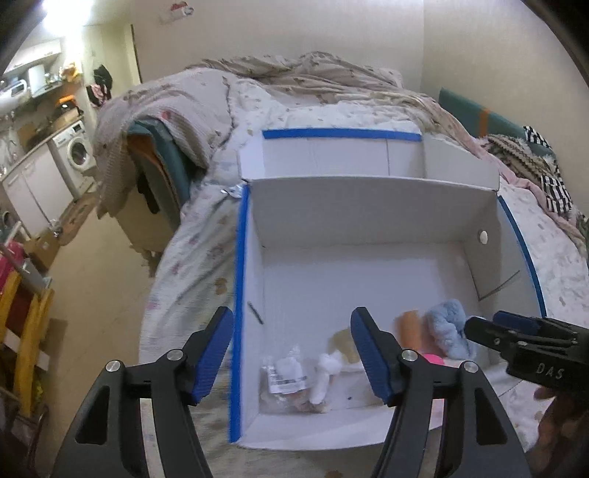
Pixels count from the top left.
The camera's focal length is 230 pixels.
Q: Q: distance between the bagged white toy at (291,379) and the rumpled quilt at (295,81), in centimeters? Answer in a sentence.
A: The Euclidean distance from the bagged white toy at (291,379) to the rumpled quilt at (295,81) measures 140.8cm.
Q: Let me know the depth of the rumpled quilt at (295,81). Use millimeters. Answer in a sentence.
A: The rumpled quilt at (295,81) is at a depth of 1059mm.
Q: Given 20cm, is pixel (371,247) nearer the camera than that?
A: no
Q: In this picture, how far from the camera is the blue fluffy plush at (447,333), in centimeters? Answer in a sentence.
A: The distance between the lens and the blue fluffy plush at (447,333) is 20.8cm.
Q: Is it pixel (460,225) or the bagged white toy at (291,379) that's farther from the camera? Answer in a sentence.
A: Of pixel (460,225) and the bagged white toy at (291,379), the one farther from the camera is pixel (460,225).
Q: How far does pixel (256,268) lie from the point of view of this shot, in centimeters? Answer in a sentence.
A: Pixel (256,268) appears at a camera distance of 23.7cm.
